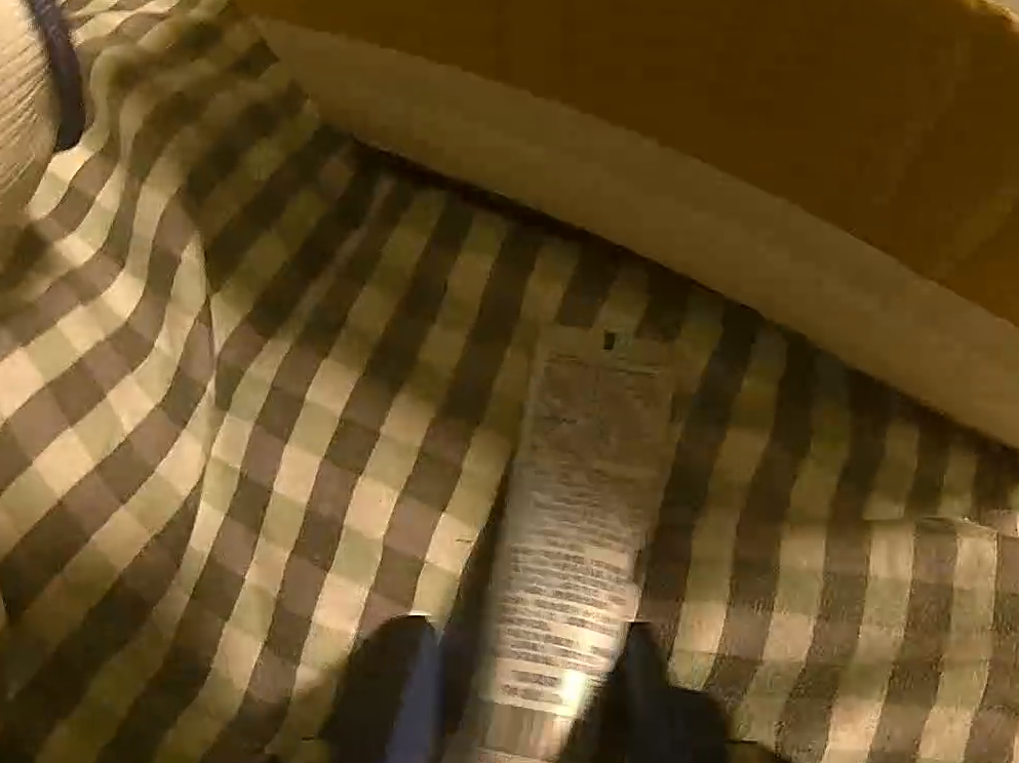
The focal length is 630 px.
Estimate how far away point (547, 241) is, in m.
0.14
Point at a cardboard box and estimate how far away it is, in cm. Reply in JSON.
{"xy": [733, 92], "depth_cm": 6.3}
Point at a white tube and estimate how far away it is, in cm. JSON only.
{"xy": [569, 564], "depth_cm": 11.4}
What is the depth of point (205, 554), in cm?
11.6
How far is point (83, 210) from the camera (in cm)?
11.2
